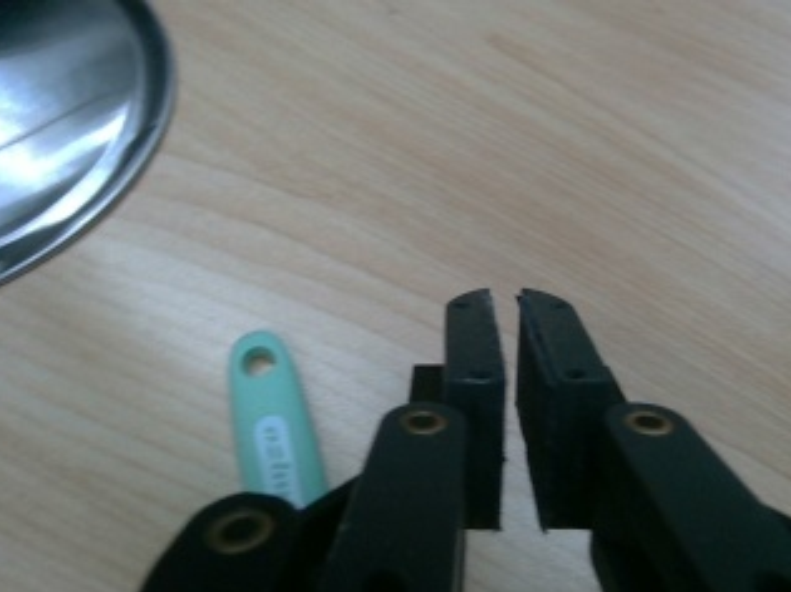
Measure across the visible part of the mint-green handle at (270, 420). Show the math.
Real span ~ 1.7 cm
Endpoints: (234, 428), (308, 413)
Span in the image = sqrt((308 - 234)**2 + (428 - 413)**2) = 76 px
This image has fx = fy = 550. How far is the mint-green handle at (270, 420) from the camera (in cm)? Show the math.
Distance = focal length * real span / span in the image = 550 * 1.7 / 76 = 12.3 cm
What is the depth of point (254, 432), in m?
0.122
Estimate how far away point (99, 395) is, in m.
0.125
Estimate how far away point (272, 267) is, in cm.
14.5
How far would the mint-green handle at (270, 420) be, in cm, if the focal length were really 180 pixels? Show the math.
Distance = focal length * real span / span in the image = 180 * 1.7 / 76 = 4.0 cm
